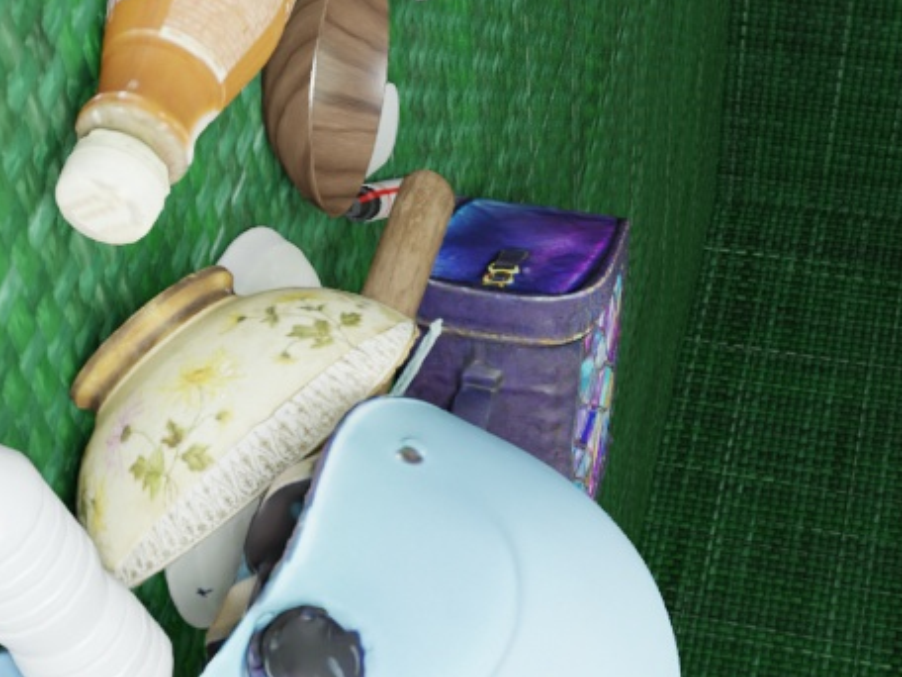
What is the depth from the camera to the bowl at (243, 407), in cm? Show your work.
Edges: (103, 567), (394, 309)
Actual span across the view ≈ 13.5 cm
Span in the image = √((394 − 103)² + (567 − 309)²) = 389 px
Focal length ≈ 1820 px
Depth = focal length × actual span / span in the image = 1820 × 13.5 / 389 = 63.2 cm
